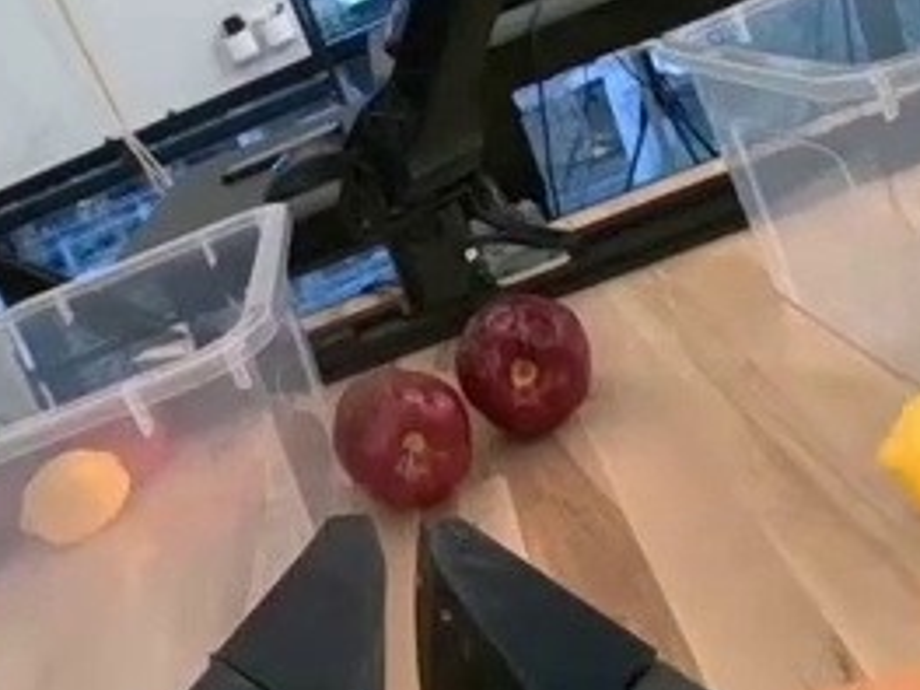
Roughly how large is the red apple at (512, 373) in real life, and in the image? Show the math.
Actual size: about 6.6 cm
Edges: (478, 408), (572, 314)
Apparent size = sqrt((572 - 478)^2 + (408 - 314)^2) = 133 px
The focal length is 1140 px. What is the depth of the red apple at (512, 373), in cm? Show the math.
Depth = focal length * actual size / apparent size = 1140 * 6.6 / 133 = 56.6 cm
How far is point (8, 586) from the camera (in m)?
0.422
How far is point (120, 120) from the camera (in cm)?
337.1
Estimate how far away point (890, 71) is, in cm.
37.0
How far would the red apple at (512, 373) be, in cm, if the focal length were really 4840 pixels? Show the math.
Depth = focal length * actual size / apparent size = 4840 * 6.6 / 133 = 240.2 cm
